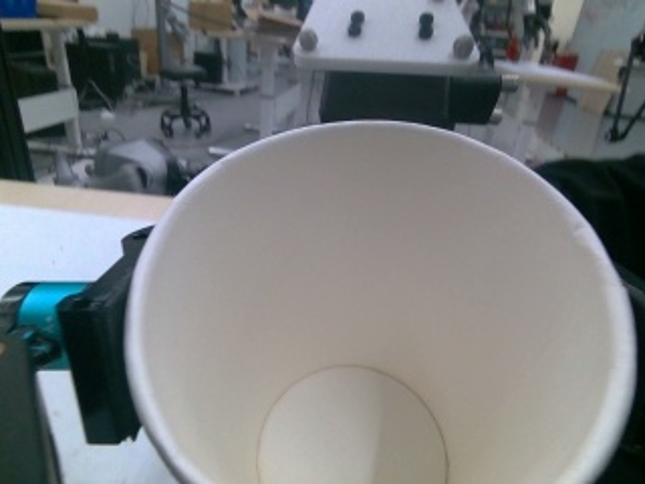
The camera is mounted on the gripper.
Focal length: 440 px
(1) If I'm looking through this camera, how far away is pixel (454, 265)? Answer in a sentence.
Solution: That's 10 centimeters.
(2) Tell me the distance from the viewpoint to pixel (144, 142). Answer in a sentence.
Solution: That's 196 centimeters.
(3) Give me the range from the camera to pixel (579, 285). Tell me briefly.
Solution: 7 centimeters, roughly.
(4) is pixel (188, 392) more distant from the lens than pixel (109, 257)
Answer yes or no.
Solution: No
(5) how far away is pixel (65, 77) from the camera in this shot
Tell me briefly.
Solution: Roughly 244 centimeters from the viewpoint.
